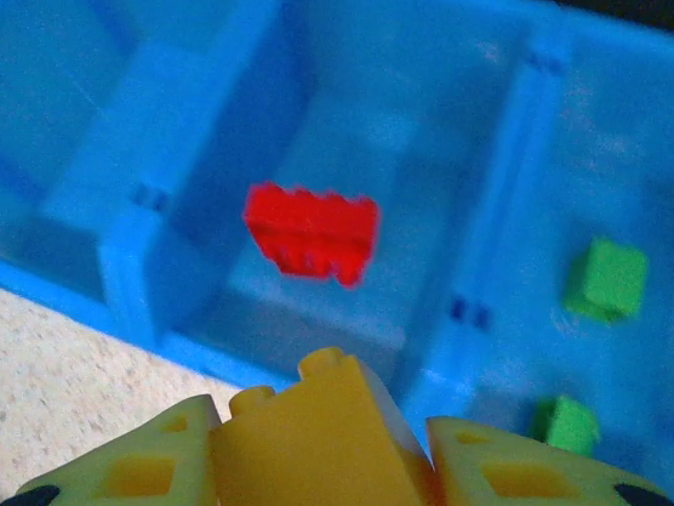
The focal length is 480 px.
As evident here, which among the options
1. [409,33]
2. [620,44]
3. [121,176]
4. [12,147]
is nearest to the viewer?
[620,44]

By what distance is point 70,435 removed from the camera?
29.2 centimetres

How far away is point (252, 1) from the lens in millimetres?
254

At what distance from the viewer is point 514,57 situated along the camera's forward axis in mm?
262

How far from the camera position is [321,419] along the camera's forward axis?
0.082 metres

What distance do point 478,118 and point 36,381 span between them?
336 millimetres

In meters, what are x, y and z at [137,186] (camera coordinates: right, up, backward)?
(-0.094, 0.031, -0.220)

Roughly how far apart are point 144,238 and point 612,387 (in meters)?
0.282

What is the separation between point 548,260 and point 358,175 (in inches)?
5.54

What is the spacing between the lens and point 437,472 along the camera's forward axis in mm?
79

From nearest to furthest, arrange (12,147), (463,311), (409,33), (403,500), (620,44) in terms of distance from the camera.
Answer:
(403,500)
(463,311)
(620,44)
(409,33)
(12,147)

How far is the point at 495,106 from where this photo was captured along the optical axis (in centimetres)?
28.2

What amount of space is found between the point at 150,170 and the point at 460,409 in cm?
17.5

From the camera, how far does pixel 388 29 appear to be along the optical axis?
0.284 m

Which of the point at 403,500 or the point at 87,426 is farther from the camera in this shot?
the point at 87,426

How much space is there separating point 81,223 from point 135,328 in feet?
0.442

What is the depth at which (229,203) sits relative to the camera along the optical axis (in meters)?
0.281

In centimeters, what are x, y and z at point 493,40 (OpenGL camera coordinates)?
(8.6, 11.6, -26.0)

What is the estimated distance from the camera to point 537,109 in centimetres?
22.8

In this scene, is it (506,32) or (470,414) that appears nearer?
(506,32)

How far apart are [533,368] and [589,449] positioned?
0.054 meters

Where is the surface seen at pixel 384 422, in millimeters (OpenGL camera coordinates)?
(8, -29, -79)
